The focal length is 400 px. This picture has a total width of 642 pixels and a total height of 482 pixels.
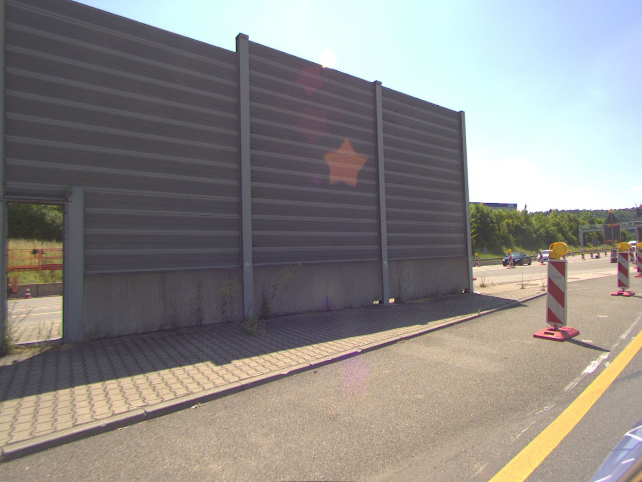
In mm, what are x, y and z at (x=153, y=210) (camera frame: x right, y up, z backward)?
(-2977, 519, -7068)

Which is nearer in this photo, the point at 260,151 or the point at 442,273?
the point at 260,151

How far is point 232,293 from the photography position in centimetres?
679

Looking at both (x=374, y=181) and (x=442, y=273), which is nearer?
(x=374, y=181)

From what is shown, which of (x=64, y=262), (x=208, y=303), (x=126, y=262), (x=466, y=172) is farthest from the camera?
(x=466, y=172)

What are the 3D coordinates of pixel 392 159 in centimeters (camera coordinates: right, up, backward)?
(199, 218, -1102)

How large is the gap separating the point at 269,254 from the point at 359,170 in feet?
11.2

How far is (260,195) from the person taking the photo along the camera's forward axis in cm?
841

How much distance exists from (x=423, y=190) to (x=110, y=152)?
829 centimetres

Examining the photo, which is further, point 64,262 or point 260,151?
point 260,151

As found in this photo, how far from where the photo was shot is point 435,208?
12.0m

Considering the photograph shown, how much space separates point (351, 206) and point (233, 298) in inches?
149

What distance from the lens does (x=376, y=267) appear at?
10.3 m

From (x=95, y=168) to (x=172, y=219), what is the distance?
145 cm

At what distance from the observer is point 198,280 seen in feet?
24.3

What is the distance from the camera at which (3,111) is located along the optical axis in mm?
5782

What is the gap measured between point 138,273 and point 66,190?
5.48 ft

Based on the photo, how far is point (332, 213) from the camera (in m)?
9.58

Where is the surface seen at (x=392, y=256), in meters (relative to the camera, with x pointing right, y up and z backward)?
(1.93, -0.39, -10.77)

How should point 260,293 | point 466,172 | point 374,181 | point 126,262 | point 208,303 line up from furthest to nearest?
point 466,172, point 374,181, point 260,293, point 208,303, point 126,262

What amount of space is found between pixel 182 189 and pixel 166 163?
53 centimetres

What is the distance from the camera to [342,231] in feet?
32.0

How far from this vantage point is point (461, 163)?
13.0 metres
